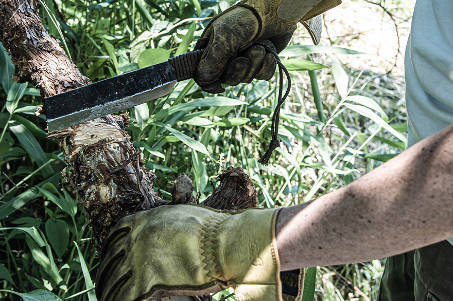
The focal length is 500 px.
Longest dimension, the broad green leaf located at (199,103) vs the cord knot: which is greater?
Looks like the broad green leaf.

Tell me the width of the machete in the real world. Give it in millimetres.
45 millimeters, roughly.

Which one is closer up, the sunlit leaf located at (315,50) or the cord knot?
The cord knot sits closer.

